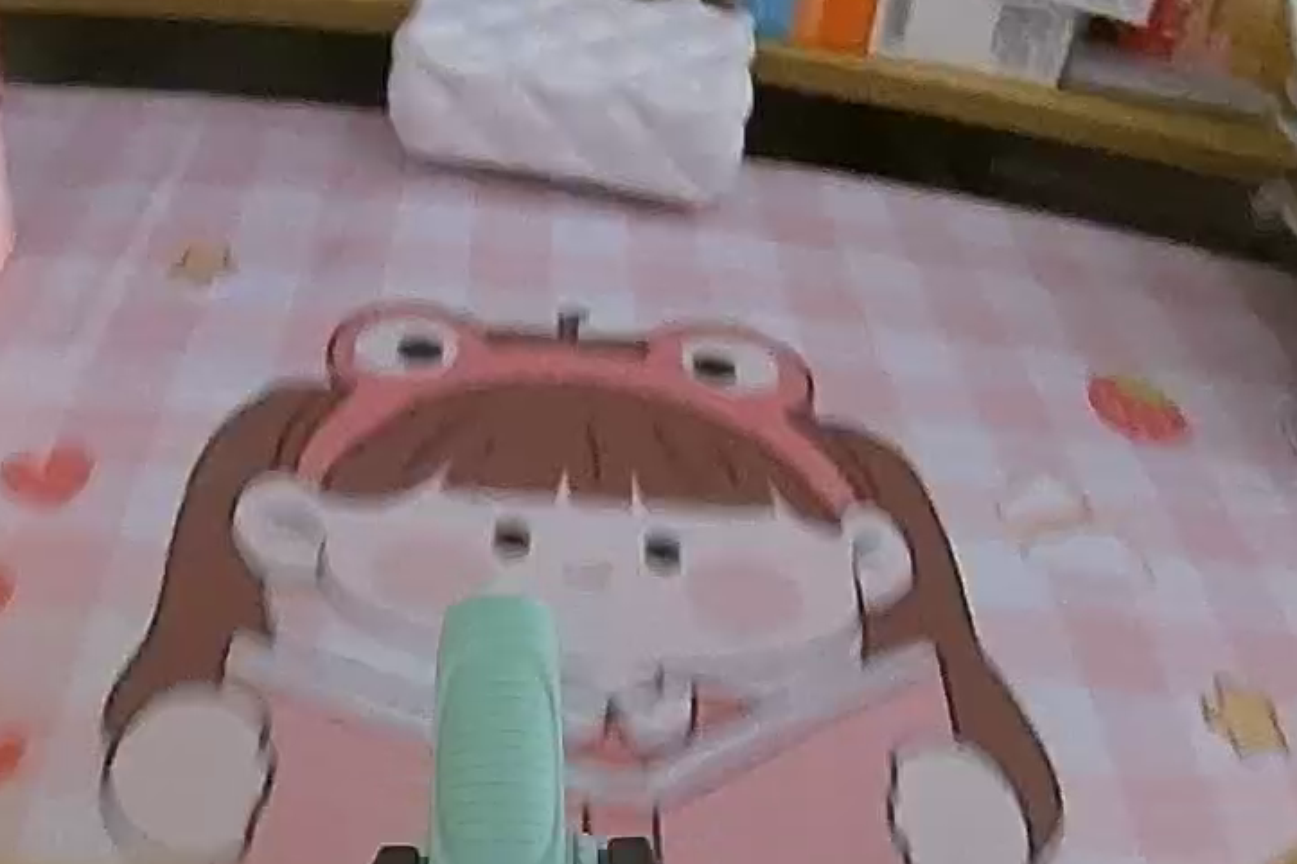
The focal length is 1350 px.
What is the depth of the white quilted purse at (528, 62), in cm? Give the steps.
Physical size ≈ 12.0 cm
Edges: (396, 39), (752, 102)
Size in pixels = √((752 - 396)² + (102 - 39)²) = 362 px
Distance = focal length · physical size / size in pixels = 1350 · 12.0 / 362 = 44.8 cm
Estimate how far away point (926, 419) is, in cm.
38.2
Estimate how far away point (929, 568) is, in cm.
33.1
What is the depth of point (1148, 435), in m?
0.39
